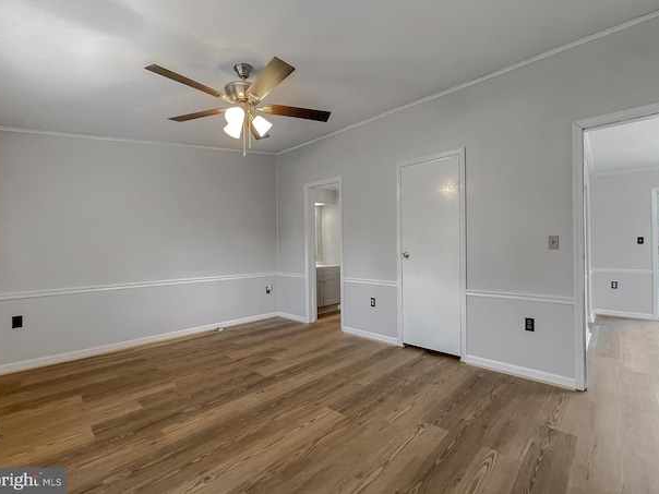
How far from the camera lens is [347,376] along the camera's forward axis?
285 centimetres

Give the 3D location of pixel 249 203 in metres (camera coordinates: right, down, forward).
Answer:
(-1.27, -0.69, 4.97)

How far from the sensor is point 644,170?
4.99 meters

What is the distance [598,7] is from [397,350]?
3.25 m

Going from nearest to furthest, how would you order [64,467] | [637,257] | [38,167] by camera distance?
[64,467] < [38,167] < [637,257]

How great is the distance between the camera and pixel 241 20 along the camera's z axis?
201 centimetres

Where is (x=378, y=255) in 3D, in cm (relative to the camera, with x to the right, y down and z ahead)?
(60, 11, 385)

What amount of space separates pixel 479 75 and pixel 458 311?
2.23 m

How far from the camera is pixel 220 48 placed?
7.51ft

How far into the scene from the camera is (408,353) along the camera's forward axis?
3381mm

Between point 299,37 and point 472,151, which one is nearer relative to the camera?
point 299,37

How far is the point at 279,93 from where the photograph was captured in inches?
118

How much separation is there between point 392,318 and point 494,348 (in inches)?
46.0

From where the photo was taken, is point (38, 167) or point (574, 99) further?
point (38, 167)

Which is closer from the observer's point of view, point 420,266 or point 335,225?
point 420,266

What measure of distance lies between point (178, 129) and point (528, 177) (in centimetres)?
380

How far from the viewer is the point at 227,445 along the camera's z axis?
6.30 feet

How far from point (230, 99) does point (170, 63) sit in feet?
1.73

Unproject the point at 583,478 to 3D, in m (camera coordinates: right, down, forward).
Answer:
(1.30, 1.19, 1.57)

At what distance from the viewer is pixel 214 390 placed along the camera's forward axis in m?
2.65

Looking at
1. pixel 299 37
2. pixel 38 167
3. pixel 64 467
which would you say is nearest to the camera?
pixel 64 467

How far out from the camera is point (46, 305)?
3504 mm

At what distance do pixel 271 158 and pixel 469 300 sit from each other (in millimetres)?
3762
